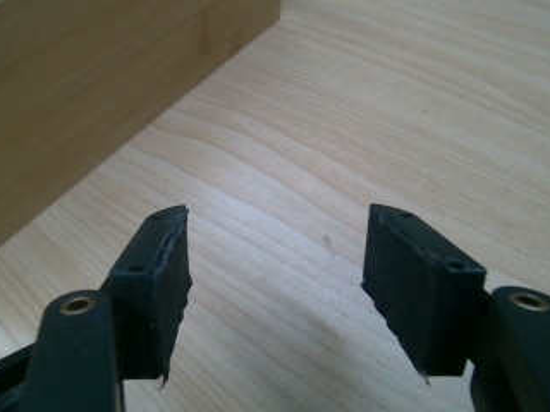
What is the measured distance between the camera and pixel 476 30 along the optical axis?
23.2 cm

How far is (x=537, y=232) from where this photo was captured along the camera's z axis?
0.15 m

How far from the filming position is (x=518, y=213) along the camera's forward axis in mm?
154

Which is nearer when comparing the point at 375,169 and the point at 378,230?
the point at 378,230

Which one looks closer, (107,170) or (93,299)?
(93,299)

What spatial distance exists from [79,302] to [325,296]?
8.6cm

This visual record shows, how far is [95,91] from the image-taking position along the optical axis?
0.14 meters

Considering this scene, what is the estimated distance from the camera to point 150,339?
0.07m

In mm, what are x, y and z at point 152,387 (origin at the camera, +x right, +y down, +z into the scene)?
(-38, 55, 111)

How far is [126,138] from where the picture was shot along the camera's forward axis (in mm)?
169

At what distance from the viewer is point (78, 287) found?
0.13 m

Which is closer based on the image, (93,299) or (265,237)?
(93,299)

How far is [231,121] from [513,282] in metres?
0.13

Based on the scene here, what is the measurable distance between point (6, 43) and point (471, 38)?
236mm

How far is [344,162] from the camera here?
0.550ft

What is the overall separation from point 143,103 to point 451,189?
14.0 centimetres

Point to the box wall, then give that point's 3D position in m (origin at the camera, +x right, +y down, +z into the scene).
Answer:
(54, 110), at (-0.081, -0.035, 0.130)

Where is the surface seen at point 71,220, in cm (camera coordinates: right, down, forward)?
(-8.2, 0.6, 14.4)
